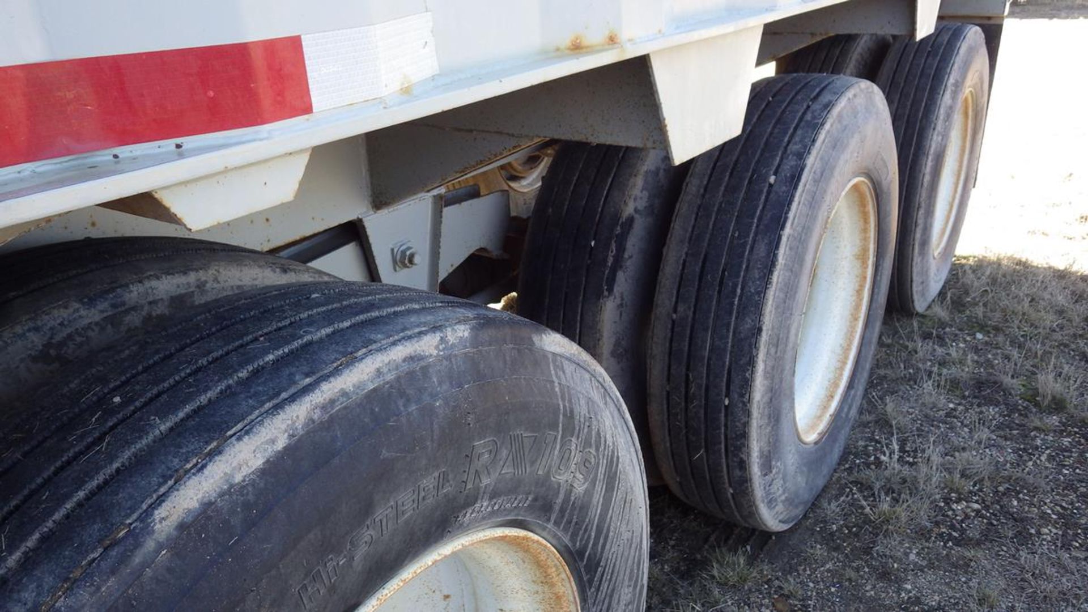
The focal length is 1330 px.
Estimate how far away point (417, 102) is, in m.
1.637
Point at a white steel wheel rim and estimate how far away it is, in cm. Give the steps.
Location: (834, 309)
Opposite edges: (806, 442), (863, 179)
Apparent span = √((863 − 806)² + (442 − 179)²) = 269 px
True span ≈ 61.5 cm
Distance = focal length × true span / apparent span = 1330 × 61.5 / 269 = 304.1 cm
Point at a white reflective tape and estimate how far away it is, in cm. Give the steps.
Location: (369, 60)
Opposite edges: (307, 77), (433, 42)
Apparent span = √((433 − 307)² + (77 − 42)²) = 131 px
True span ≈ 15.9 cm
Distance = focal length × true span / apparent span = 1330 × 15.9 / 131 = 161.4 cm
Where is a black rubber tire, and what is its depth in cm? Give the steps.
Location: (763, 296)
Opposite edges: (714, 512), (812, 74)
Apparent span = √((812 − 714)² + (512 − 74)²) = 449 px
True span ≈ 84.1 cm
Distance = focal length × true span / apparent span = 1330 × 84.1 / 449 = 249.1 cm
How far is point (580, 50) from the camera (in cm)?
186.5
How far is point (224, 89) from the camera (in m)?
1.503
